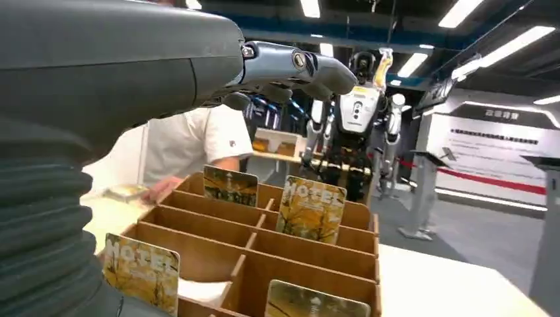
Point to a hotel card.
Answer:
[312, 205]

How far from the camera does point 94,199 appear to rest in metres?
0.585

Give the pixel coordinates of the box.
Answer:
(298, 245)

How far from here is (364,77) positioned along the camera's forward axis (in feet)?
7.612

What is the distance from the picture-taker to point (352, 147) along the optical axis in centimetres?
228.4

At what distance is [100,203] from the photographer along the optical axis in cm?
57.1
